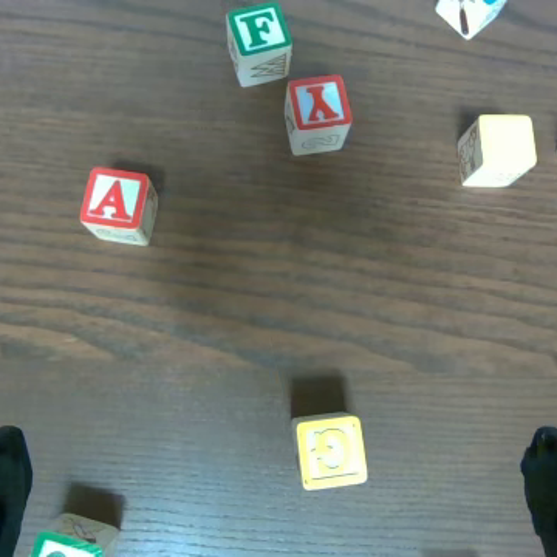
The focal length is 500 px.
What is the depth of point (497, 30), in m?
0.32
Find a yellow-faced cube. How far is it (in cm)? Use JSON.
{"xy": [325, 433], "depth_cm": 23.3}
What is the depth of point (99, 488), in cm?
25.1
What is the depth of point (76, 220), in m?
0.28
